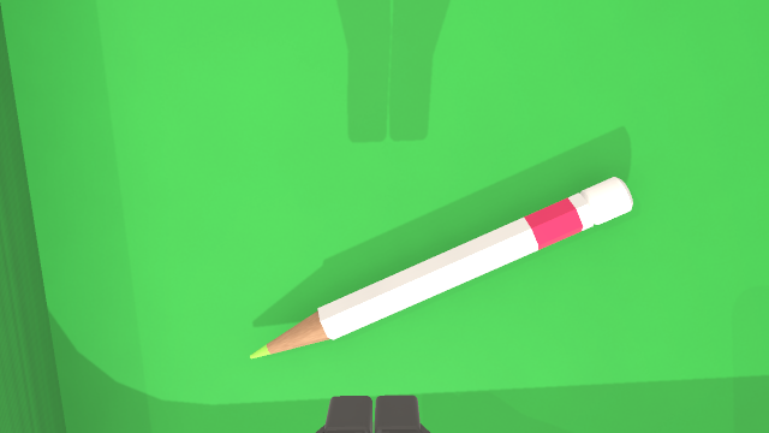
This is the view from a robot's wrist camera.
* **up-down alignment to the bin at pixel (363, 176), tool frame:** up: 5.2 centimeters
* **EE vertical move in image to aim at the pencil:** up
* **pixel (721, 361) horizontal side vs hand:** right
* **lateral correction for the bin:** left: 0.4 centimeters
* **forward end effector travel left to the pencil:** 3.0 centimeters
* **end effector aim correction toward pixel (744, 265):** right: 10.5 centimeters and up: 2.6 centimeters
